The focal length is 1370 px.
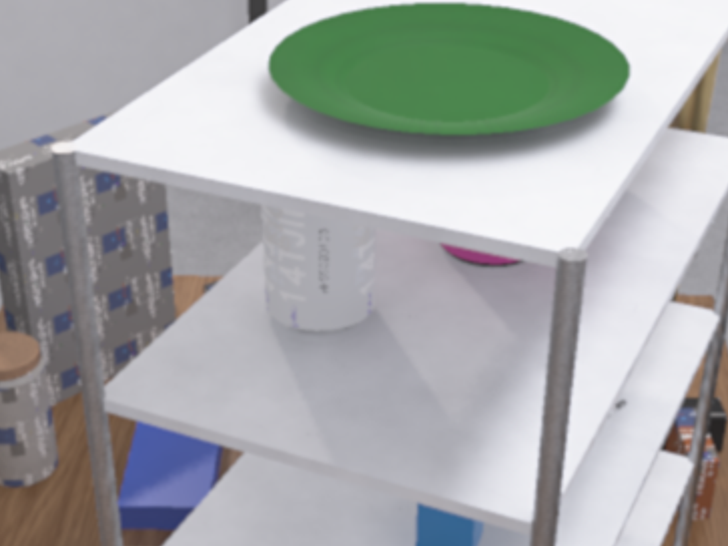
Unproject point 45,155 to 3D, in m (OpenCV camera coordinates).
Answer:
(-0.323, -0.119, 1.387)

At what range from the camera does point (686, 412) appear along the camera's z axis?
1375 mm

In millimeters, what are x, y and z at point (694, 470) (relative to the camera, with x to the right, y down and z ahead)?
(281, 168, 1170)

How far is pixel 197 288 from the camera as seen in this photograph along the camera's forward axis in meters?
1.726

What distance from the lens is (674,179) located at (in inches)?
38.29

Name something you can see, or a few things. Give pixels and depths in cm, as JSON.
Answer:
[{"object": "box", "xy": [165, 478], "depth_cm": 134.1}, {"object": "plate", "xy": [448, 67], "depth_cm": 74.5}, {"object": "jar", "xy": [13, 408], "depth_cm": 131.9}]

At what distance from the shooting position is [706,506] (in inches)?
52.49

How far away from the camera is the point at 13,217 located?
137.7cm

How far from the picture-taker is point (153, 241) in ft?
4.983

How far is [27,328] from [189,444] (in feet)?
0.727

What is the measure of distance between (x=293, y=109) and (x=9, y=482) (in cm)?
78.9

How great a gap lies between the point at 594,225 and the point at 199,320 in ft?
0.944

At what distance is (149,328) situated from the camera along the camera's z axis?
156.1cm

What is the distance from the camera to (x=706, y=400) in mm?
1134
